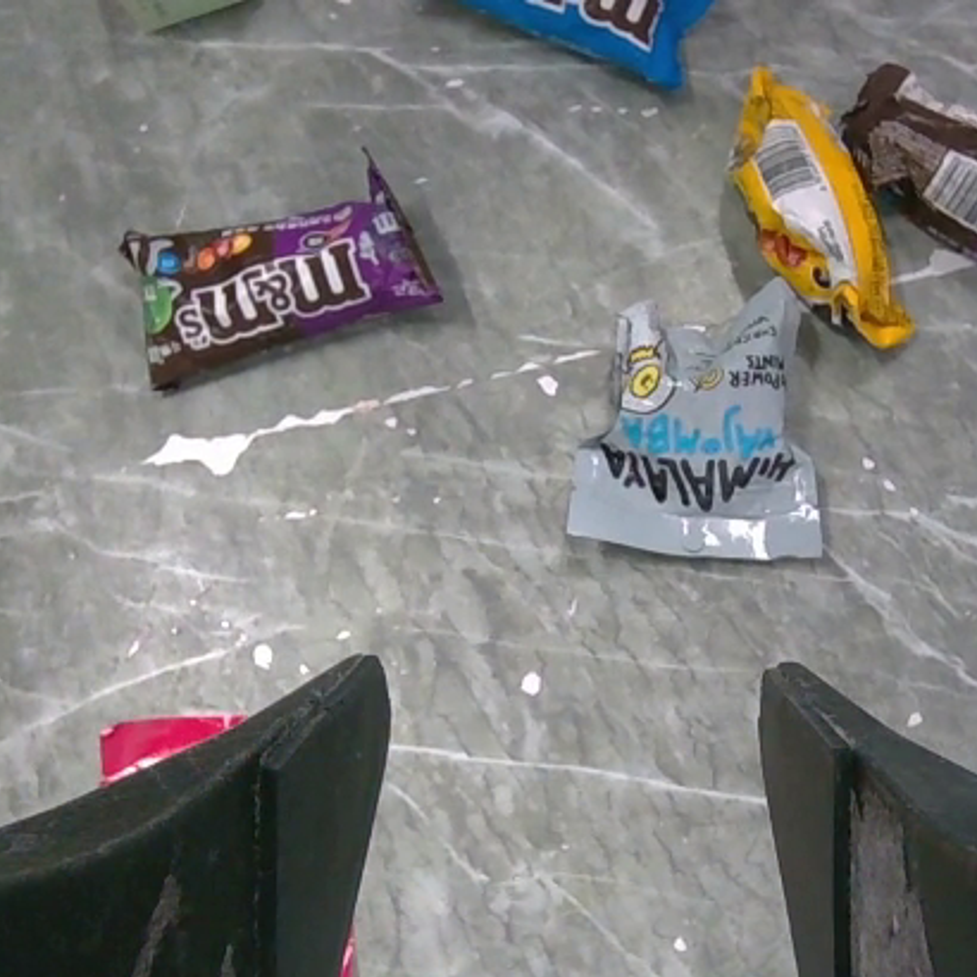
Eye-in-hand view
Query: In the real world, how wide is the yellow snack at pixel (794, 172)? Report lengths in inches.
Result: ~1.6 in
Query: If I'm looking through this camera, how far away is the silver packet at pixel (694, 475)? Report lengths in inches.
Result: ~12.8 in
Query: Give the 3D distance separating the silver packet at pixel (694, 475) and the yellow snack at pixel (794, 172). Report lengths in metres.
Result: ~0.114 m
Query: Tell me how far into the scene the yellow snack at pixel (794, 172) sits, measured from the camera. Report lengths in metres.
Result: ~0.331 m
